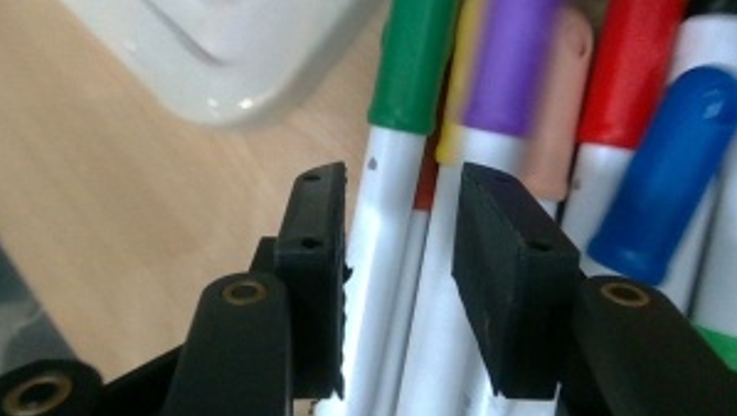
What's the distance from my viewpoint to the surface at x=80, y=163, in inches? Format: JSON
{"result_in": 8.4}
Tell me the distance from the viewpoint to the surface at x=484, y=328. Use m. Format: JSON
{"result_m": 0.089}
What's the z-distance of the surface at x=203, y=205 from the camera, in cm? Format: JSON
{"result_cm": 19.5}
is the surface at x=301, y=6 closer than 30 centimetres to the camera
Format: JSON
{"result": true}
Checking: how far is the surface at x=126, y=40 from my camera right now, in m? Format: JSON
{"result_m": 0.196}
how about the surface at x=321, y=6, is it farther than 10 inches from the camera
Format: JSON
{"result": false}
